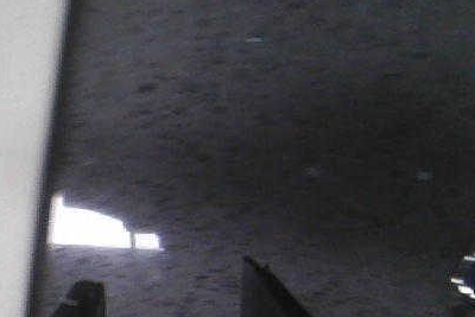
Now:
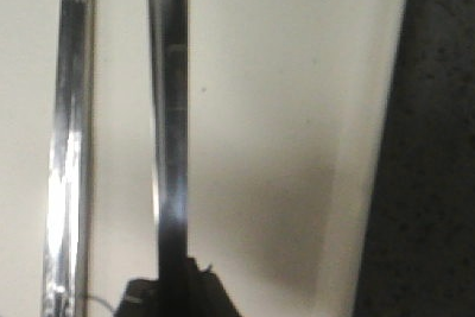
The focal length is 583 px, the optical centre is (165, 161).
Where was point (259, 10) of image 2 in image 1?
out of view
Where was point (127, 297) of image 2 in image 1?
on the gripper
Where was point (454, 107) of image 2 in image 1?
[110, 8]
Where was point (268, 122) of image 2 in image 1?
out of view
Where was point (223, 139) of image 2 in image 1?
out of view
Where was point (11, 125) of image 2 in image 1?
out of view
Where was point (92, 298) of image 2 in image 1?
out of view
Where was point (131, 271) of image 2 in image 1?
out of view
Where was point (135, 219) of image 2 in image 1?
out of view
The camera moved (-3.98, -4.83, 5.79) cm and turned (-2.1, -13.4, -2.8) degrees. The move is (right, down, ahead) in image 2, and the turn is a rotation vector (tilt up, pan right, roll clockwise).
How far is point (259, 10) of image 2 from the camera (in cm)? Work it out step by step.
In image 1: out of view, so can't triangulate
Depth ≈ 15.3 cm
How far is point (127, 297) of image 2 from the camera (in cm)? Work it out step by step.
In image 1: it moves with the camera, so can't triangulate
Depth ≈ 10.3 cm
